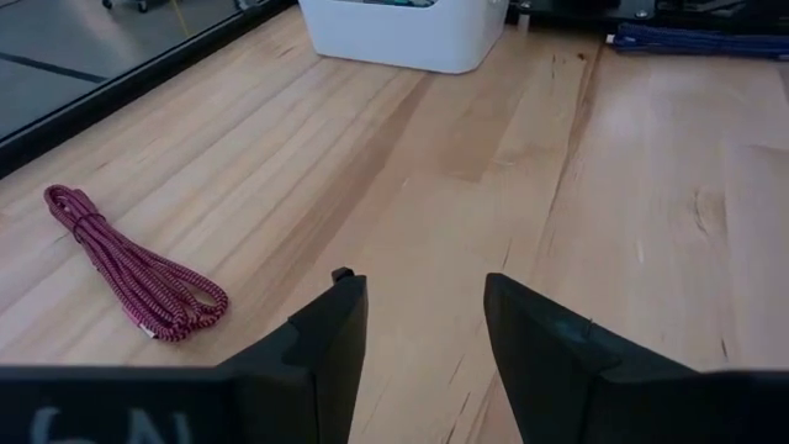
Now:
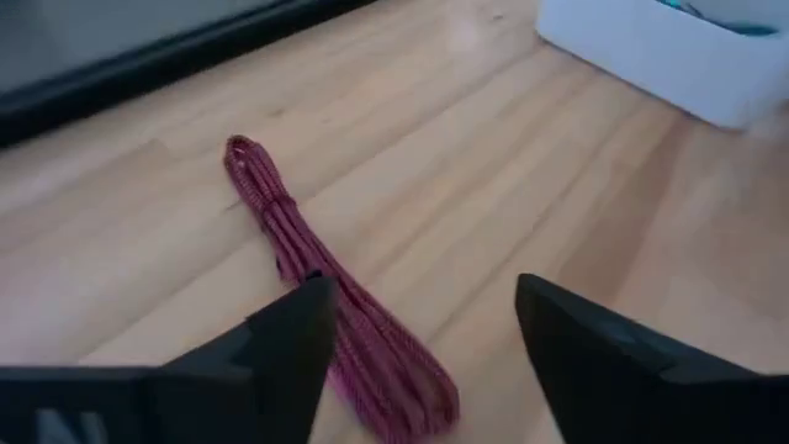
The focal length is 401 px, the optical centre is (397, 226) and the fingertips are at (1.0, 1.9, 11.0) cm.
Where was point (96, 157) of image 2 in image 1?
out of view
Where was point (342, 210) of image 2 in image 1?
[149, 214]
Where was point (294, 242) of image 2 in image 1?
[97, 239]
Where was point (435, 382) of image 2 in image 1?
[210, 296]
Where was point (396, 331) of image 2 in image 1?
[177, 272]
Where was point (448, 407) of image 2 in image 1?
[219, 309]
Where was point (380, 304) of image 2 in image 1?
[166, 258]
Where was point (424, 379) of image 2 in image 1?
[200, 295]
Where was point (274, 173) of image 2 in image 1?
[85, 202]
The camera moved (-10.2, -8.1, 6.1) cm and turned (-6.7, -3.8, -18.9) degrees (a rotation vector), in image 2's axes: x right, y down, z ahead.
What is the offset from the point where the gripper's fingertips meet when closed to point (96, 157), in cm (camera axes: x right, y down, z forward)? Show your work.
Same point in image 1: out of view, so can't triangulate
Depth by eye ≈ 21.3 cm
Right of the camera ≈ -16.2 cm
Down from the camera ≈ -3.7 cm
Offset = (right, down, depth) − fingertips = (-16.2, -3.7, 21.3) − (1.0, 1.9, 11.0) = (-17.2, -5.6, 10.3) cm
Would closing now pinch that exact spot? no
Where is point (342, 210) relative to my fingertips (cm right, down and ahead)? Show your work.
Same point in image 1: (149, 214)
Lens distortion: small
Without the rotation = (149, 214) rotated by (6.7, 3.8, 18.9) degrees = (203, 94)
Parallax in x = 203 − 342 = -139 px
Pixels from centre = 203 − 397 = -194 px
Depth = (focal length × move right − pixels from centre × move ahead) / parallax = (401 × (-10.2) − (-194) × 6.1) / (-139) = (-4090.2 − (-1183.4)) / (-139) = -2906.8 / (-139) = 20.9 cm
Right of the camera = (x − centre x) × depth / focal length = (342 − 397) × 20.9 / 401 = -2.9 cm
Down from the camera = (y − centre y) × depth / focal length = (210 − 226) × 20.9 / 401 = -0.8 cm
Offset = (right, down, depth) − fingertips = (-2.9, -0.8, 20.9) − (1.0, 1.9, 11.0) = (-3.9, -2.7, 9.9) cm
Would closing now pinch that exact spot? no
